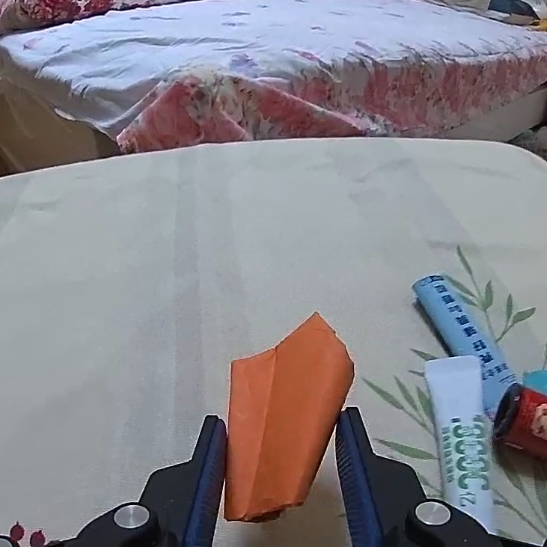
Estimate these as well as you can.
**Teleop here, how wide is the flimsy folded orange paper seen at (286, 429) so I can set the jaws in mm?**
around 30mm

